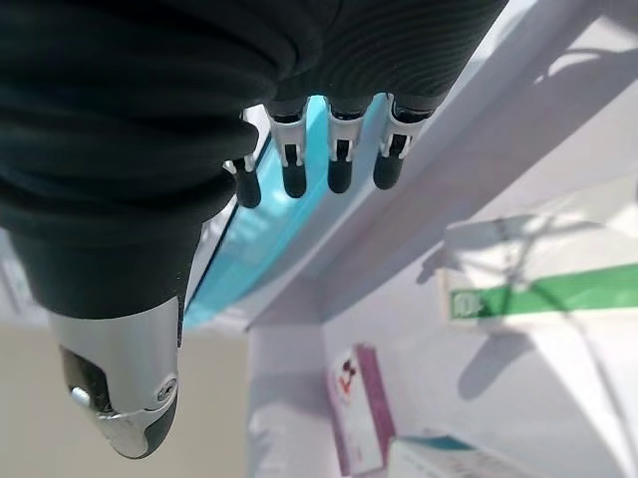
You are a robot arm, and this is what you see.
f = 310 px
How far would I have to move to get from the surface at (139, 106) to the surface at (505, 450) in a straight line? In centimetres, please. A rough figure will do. Around 28 cm, point to point.
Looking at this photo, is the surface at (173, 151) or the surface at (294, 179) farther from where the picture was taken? It's the surface at (294, 179).
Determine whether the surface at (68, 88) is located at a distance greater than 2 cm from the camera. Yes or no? yes
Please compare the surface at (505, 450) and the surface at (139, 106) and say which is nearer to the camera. The nearer one is the surface at (139, 106).
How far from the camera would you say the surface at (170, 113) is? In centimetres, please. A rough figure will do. Around 4 cm.
